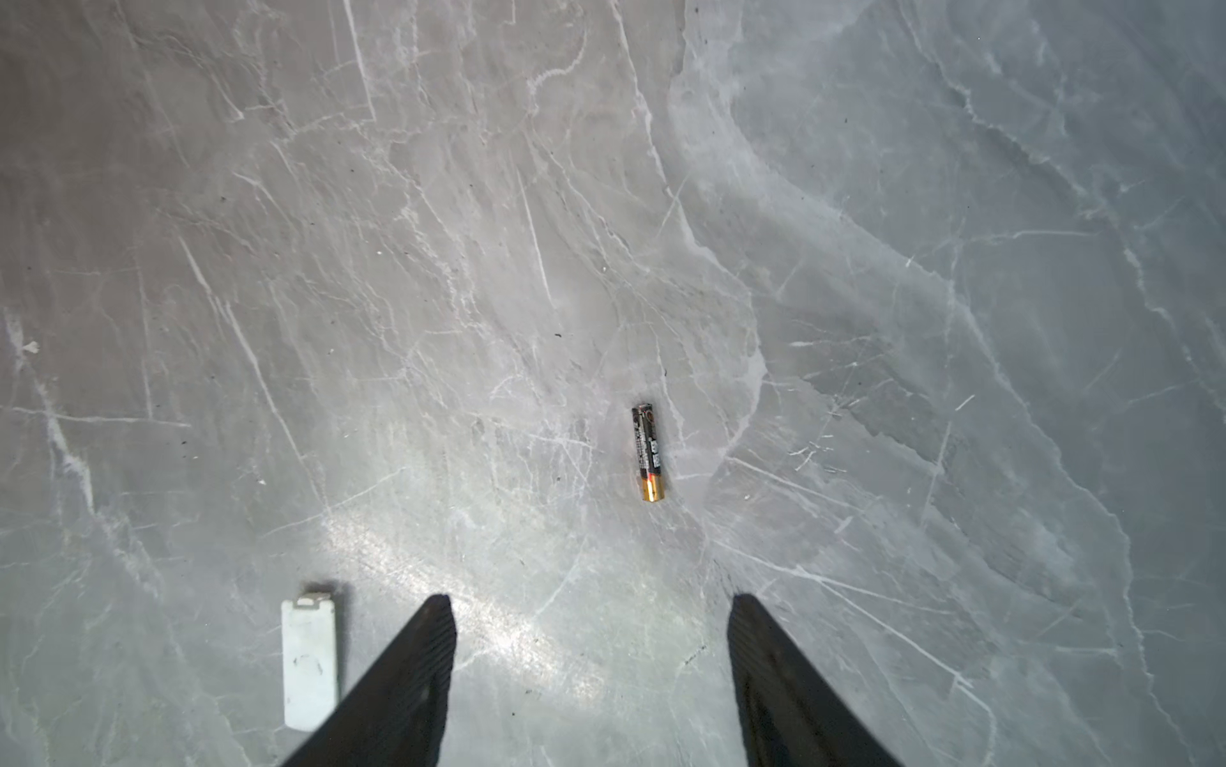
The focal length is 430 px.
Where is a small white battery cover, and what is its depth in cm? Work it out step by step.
Position in the image: (308, 613)
Edges: (283, 663), (337, 661)
Apparent span = sqrt((337 - 283)^2 + (663 - 661)^2) = 54 px
Real span ≈ 2.6 cm
Depth = focal length * real span / apparent span = 430 * 2.6 / 54 = 20.7 cm
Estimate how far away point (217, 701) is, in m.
0.21
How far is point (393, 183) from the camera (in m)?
0.22
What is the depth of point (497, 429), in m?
0.22
